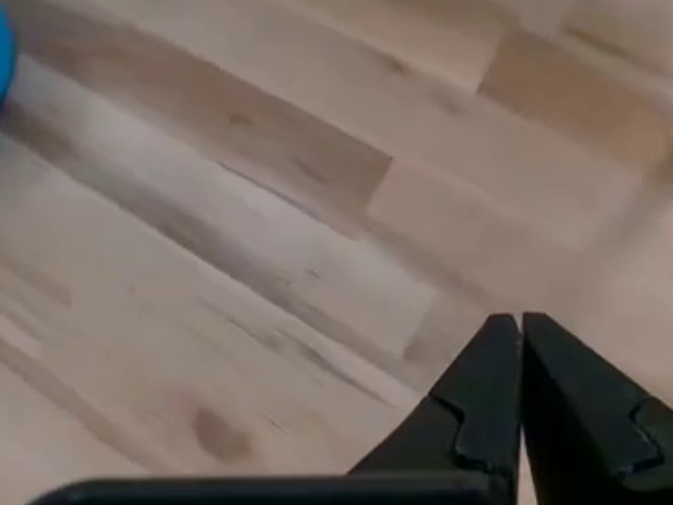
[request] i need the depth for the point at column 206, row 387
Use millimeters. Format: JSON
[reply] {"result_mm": 325}
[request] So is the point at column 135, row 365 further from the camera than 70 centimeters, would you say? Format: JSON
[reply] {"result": false}
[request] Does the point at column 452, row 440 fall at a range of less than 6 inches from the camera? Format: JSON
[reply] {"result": true}
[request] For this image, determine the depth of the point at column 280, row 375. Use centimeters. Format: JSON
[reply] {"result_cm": 31.1}
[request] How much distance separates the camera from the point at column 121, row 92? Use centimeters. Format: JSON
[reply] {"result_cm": 37.1}
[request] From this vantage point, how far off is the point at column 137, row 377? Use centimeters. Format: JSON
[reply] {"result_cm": 34.0}
